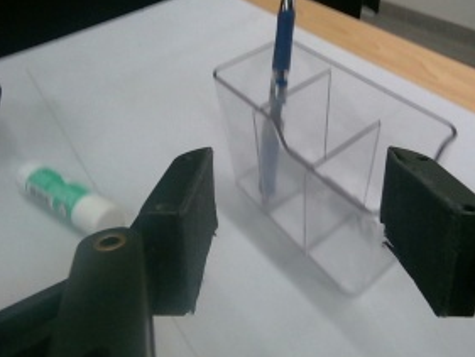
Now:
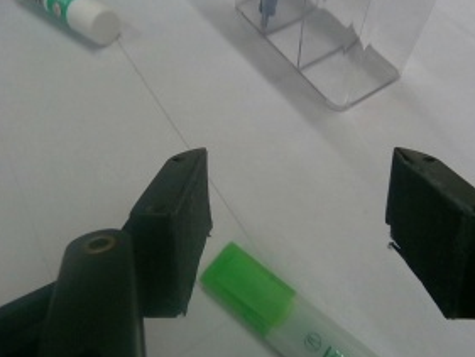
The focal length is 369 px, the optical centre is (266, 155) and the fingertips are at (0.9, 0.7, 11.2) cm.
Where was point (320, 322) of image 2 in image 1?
out of view
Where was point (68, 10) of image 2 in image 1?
[73, 212]
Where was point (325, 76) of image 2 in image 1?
[334, 255]
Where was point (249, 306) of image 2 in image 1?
out of view
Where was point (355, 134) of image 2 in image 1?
[373, 323]
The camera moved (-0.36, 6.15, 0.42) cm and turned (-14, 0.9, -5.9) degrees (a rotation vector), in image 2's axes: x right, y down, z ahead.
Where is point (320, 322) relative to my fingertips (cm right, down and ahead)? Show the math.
In image 1: out of view, so can't triangulate
Depth ≈ 15.8 cm
Right of the camera = (x − centre x) × depth ÷ focal length = (320 − 266) × 15.8 ÷ 369 = 2.3 cm
Down from the camera = (y − centre y) × depth ÷ focal length = (322 − 155) × 15.8 ÷ 369 = 7.2 cm
Offset = (right, down, depth) − fingertips = (2.3, 7.2, 15.8) − (0.9, 0.7, 11.2) = (1.4, 6.5, 4.6) cm
Between the fingers? no
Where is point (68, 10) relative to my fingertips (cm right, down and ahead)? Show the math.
In image 1: (73, 212)
Lens distortion: small
Without the rotation = (73, 212) rotated by (14, -0.9, 5.9) degrees = (66, 101)
Shift in y = 101 − 10 = 91 px
Pixels from centre = 101 − 155 = -54 px
Depth = (focal length × move down − pixels from centre × move ahead) ÷ shift = (369 × 6.15 − (-54) × 0.42) ÷ 91 = (2269.35 − (-22.68)) ÷ 91 = 2292.03 ÷ 91 = 25.2 cm
Right of the camera ≈ -13.7 cm
Down from the camera ≈ -9.9 cm
Offset = (right, down, depth) − fingertips = (-13.7, -9.9, 25.2) − (0.9, 0.7, 11.2) = (-14.6, -10.6, 14.0) cm
Between the fingers? no
